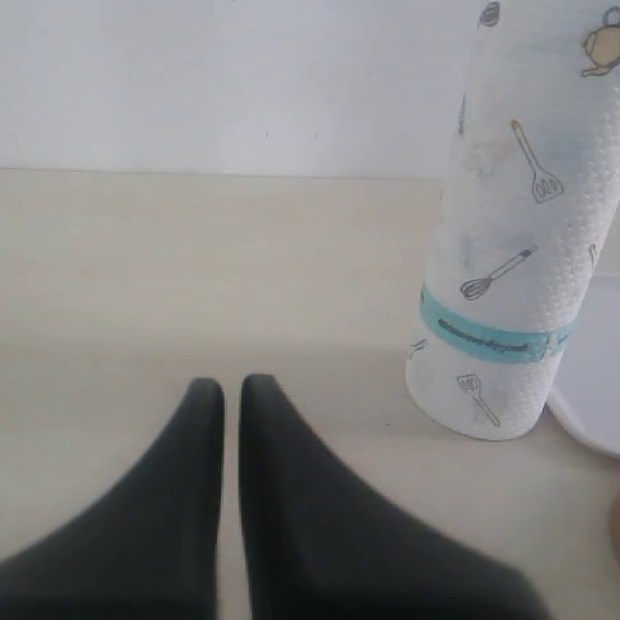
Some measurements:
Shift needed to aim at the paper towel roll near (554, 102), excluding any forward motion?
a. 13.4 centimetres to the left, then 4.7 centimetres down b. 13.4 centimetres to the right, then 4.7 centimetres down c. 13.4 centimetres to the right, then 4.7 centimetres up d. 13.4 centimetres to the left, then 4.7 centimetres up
c
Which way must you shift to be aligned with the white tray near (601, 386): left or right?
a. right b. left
a
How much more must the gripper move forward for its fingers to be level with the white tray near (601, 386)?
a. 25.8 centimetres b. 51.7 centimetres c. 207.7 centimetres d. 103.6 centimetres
a
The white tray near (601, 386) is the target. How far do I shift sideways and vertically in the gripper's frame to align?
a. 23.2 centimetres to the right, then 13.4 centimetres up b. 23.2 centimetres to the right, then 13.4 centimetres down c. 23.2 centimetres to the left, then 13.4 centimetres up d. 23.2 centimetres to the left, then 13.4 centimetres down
b
